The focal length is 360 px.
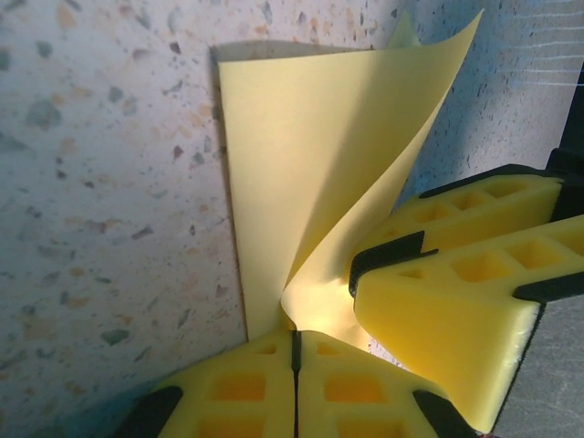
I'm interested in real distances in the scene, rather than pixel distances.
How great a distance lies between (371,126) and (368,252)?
0.035 m

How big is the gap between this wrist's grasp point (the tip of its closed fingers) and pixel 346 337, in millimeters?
32

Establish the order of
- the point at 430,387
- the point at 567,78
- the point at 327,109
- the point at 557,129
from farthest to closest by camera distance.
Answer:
1. the point at 557,129
2. the point at 567,78
3. the point at 327,109
4. the point at 430,387

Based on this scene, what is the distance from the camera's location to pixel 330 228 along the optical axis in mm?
94

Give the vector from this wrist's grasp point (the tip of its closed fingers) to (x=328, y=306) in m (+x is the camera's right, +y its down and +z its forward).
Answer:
(0.010, -0.008, 0.013)

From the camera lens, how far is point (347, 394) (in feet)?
0.230

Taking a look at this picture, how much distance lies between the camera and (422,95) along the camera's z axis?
0.362ft

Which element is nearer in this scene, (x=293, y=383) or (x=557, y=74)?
(x=293, y=383)

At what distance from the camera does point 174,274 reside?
6.3cm

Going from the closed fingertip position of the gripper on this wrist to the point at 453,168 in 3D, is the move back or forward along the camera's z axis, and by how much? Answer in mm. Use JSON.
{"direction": "forward", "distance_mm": 69}

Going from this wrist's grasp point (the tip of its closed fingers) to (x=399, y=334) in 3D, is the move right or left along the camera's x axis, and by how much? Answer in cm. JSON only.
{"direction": "right", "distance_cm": 2.5}

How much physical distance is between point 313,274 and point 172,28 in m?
0.065

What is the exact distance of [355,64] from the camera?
8.6 centimetres

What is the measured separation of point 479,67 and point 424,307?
12.6cm

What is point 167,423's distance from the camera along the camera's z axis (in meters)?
0.052

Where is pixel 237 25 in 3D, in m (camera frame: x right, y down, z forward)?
(-0.009, -0.033, 0.060)

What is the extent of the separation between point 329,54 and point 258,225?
0.136 ft

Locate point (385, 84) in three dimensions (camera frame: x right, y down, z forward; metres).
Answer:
(0.025, -0.036, 0.096)

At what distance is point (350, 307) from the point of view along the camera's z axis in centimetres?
11.5

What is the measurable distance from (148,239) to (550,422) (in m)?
0.092

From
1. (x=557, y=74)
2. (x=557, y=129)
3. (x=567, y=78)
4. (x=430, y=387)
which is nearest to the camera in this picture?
(x=430, y=387)

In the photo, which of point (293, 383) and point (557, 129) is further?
point (557, 129)

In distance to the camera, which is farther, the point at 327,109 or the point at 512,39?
the point at 512,39

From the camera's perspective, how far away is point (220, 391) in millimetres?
68

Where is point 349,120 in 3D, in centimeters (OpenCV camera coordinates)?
(1.5, -2.4, 8.9)

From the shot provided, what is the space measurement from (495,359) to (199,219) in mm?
65

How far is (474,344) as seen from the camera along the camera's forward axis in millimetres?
73
